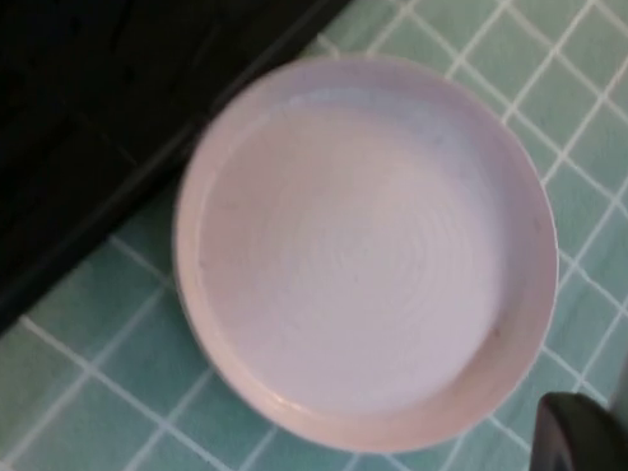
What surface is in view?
It is a green tiled surface with pale grout lines.

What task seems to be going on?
The gripper may be about to pick up the plate or put something on it, though the photo doesn't make it certain.

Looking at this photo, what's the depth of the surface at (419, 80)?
approximately 14.8 inches

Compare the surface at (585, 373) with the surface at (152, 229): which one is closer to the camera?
the surface at (152, 229)

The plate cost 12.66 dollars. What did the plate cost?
The plate cost 12.66 dollars.

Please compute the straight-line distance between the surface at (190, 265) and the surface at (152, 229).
approximately 1.2 inches

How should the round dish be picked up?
Grip it gently by its raised rim and keep it level.

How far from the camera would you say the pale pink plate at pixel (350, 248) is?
approximately 14.2 inches

